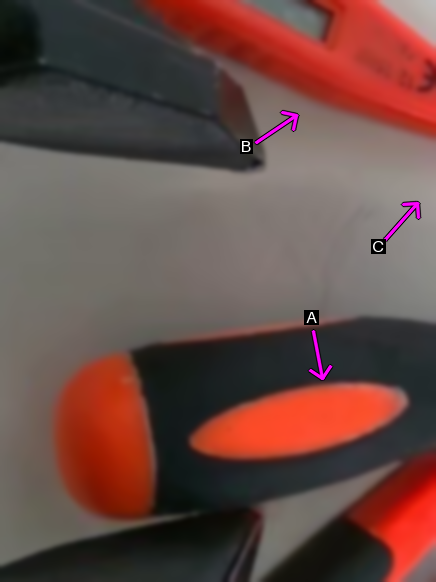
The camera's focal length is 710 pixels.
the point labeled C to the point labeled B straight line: 1 inch
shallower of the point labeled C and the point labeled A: the point labeled A
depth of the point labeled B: 5 inches
